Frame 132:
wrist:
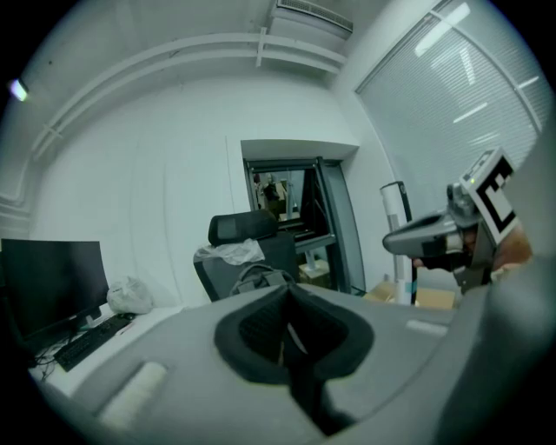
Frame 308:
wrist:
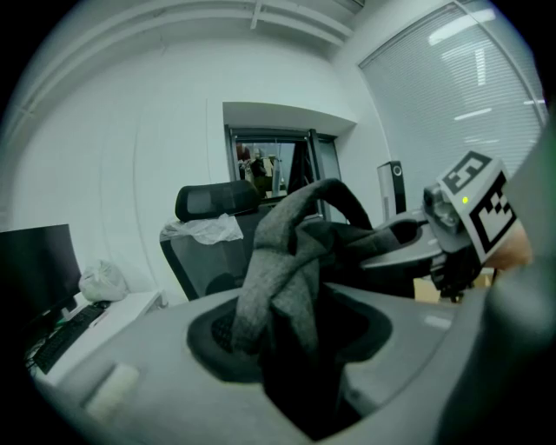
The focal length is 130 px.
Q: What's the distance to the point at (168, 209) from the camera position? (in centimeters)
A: 62.8
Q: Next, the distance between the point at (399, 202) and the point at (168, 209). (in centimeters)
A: 132.5
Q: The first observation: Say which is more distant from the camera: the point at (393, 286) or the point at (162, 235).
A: point at (393, 286)
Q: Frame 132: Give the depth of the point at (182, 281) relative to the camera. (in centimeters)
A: 73.6
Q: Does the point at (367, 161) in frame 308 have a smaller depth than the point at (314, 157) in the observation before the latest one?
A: Yes.
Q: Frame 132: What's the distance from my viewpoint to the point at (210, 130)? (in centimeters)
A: 88.9
